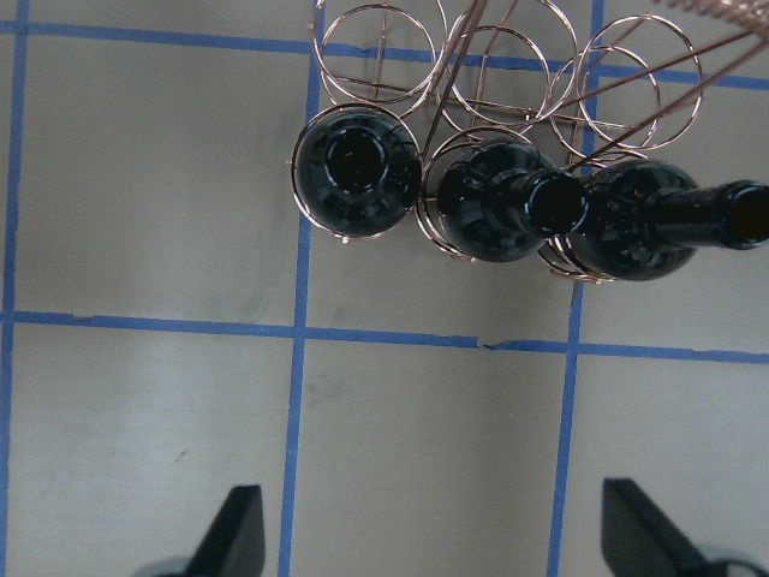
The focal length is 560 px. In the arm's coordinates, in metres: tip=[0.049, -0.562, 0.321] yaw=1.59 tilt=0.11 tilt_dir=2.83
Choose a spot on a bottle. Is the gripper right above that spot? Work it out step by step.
Bottle: at (647, 222)
Where the gripper would land: (389, 360)
Error right in the image ~ 0.133 m
Error up in the image ~ 0.093 m
Image right, in the arm's axes = (cos(yaw), sin(yaw)) = (cos(1.59), sin(1.59)) = (-0.019, 1.000)
Image up, in the arm's axes = (-sin(yaw), cos(yaw)) = (-1.000, -0.019)
Move = error right * image right + error up * image up = 0.133 * (-0.019, 1.000) + 0.093 * (-1.000, -0.019) = (-0.096, 0.131) m
Goal = tip + move = (0.049, -0.562) + (-0.096, 0.131) = (-0.047, -0.431) m
Length of the move = sqrt((-0.096)**2 + 0.131**2) = 0.162 m
Lined up (within 0.02 m)? 0.162 >= 0.02, so no
